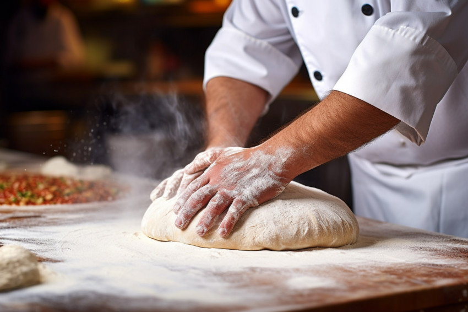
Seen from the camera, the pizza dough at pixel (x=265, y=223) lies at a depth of 112.6 centimeters.
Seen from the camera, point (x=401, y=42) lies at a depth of 111.0 centimeters.
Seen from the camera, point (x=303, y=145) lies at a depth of 114.3 centimeters.
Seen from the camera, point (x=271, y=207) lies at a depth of 115.2 centimeters.
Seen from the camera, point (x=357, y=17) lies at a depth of 129.9 centimeters.
